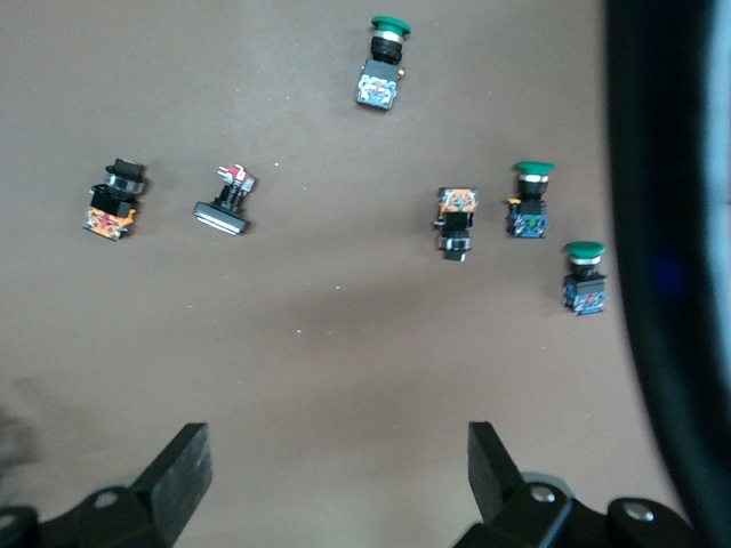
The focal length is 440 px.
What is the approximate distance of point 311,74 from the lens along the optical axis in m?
0.434

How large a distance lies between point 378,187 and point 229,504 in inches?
16.86

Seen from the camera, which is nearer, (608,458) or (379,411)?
(379,411)

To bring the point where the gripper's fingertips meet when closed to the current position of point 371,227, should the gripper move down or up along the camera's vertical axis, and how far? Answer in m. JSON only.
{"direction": "up", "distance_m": 0.111}

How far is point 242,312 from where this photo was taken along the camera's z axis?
0.488 m

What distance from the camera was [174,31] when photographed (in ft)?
1.361

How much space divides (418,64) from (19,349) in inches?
20.55

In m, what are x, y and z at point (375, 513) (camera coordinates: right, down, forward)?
(0.009, 0.307, 0.567)

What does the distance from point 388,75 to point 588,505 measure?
1.958ft

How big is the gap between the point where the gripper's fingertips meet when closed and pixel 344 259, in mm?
328

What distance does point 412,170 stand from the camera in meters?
0.464

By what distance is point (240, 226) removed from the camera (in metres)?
0.437

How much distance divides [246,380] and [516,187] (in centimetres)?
37.2

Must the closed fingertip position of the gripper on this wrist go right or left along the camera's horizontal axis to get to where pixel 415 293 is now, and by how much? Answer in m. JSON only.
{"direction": "right", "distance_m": 0.064}

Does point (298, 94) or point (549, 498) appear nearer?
point (549, 498)

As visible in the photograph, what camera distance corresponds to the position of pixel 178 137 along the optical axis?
438mm

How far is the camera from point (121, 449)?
51.8cm

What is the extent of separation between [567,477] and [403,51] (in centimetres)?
55.6

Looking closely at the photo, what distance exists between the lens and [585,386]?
1.787 feet

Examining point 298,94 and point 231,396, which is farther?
point 231,396

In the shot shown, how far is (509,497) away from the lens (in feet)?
0.362

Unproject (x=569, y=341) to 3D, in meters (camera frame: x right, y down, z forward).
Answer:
(0.241, 0.079, 0.528)

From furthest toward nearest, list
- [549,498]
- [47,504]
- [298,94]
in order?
[47,504] > [298,94] > [549,498]

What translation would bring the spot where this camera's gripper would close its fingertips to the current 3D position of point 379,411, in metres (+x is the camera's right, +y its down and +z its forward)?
(0.025, 0.104, 0.367)

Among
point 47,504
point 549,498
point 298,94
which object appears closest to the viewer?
point 549,498

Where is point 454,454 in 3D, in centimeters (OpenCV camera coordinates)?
(10.8, 22.6, 55.4)

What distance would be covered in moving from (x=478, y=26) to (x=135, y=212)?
1.291 feet
